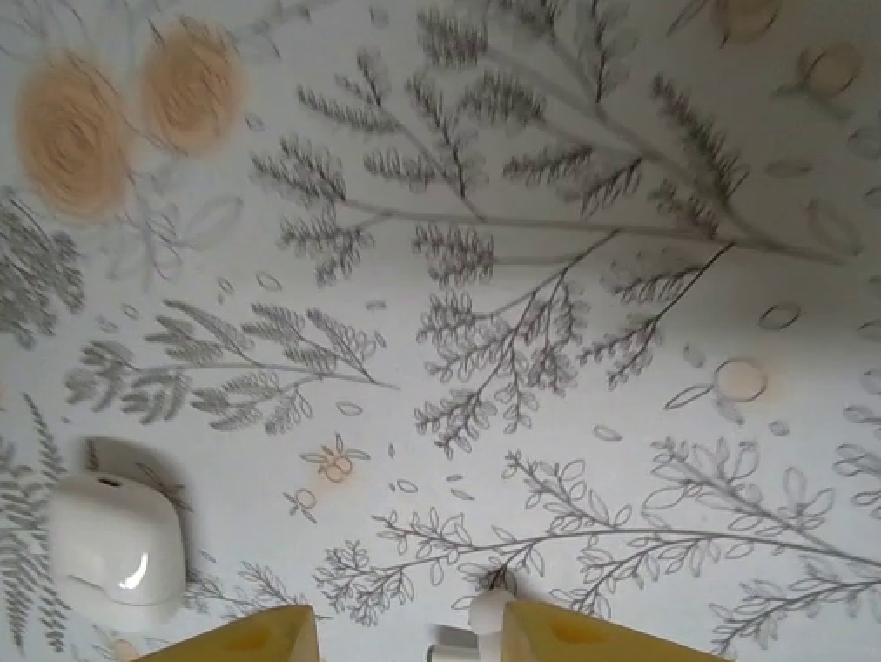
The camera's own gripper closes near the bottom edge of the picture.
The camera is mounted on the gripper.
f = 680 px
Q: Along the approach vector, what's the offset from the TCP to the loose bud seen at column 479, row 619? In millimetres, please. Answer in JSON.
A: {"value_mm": 52}
